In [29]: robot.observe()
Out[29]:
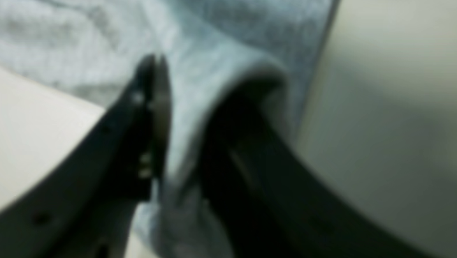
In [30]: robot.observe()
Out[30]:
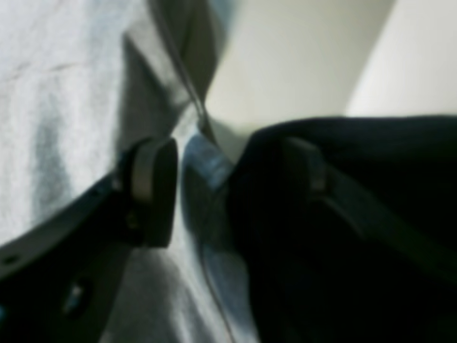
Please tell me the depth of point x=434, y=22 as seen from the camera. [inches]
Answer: It's about 5.1 inches away.
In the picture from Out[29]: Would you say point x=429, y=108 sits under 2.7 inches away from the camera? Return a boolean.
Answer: False
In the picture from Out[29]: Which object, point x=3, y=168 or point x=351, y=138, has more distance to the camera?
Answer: Point x=3, y=168, I'd say.
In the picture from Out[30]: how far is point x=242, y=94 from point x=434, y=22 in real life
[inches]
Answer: Roughly 4.0 inches in a straight line.
